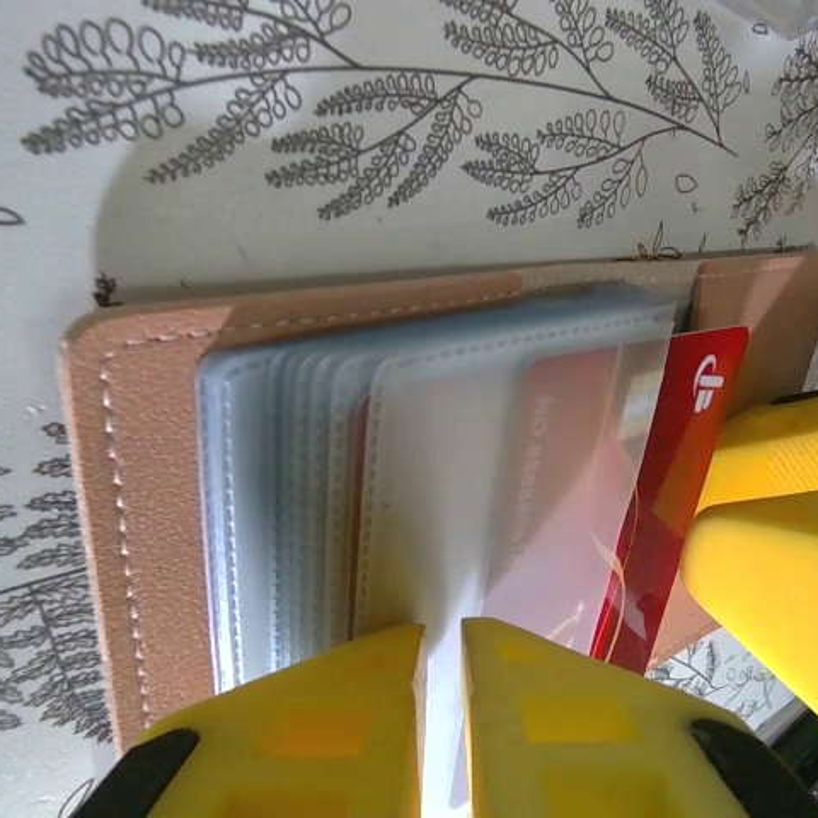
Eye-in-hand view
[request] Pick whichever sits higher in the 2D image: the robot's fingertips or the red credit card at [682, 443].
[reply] The red credit card at [682, 443] is higher in the 2D image.
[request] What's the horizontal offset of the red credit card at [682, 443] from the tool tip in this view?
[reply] 4.2 cm right to line up with the red credit card at [682, 443].
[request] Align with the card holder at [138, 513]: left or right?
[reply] Looks like left.
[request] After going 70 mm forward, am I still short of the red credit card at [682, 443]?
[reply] no
